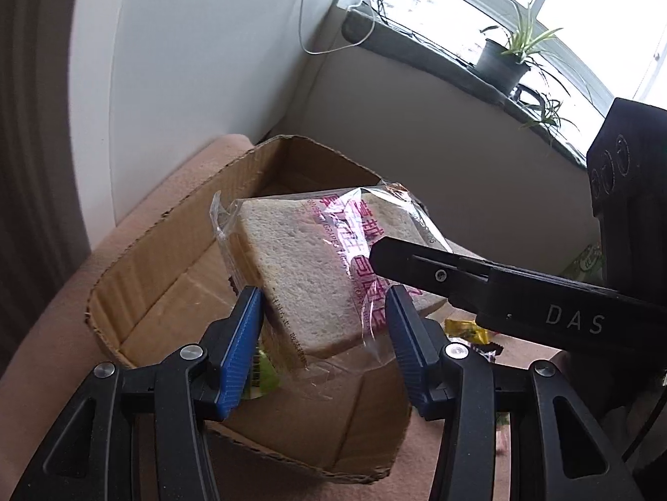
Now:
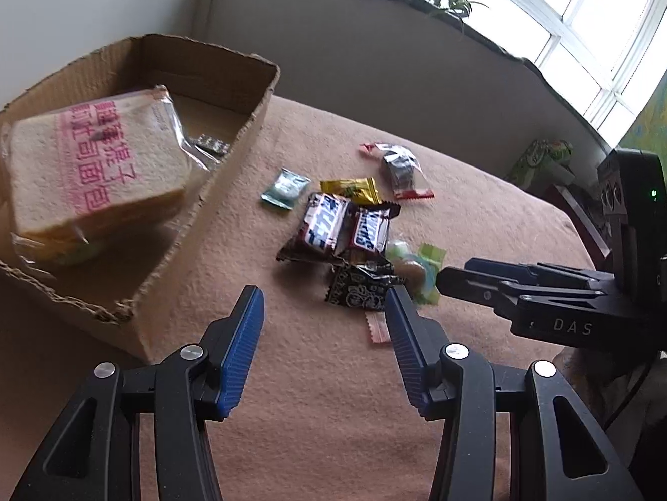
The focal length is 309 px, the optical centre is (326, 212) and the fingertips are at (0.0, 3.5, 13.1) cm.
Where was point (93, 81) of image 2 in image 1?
[244, 182]
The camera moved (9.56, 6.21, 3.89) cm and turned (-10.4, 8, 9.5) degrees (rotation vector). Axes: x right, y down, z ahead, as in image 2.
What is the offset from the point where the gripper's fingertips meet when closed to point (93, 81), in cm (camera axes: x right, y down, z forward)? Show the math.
Match in image 1: (244, 182)
Lens distortion: too large to triangulate
Estimated depth ≈ 19.9 cm
Right of the camera ≈ -20.8 cm
Down from the camera ≈ -11.7 cm
From the fingertips = (right, down, depth) - fingertips = (-20.8, -11.7, 19.9) - (0.0, 3.5, 13.1) = (-20.8, -15.2, 6.8) cm
Between the fingers? no
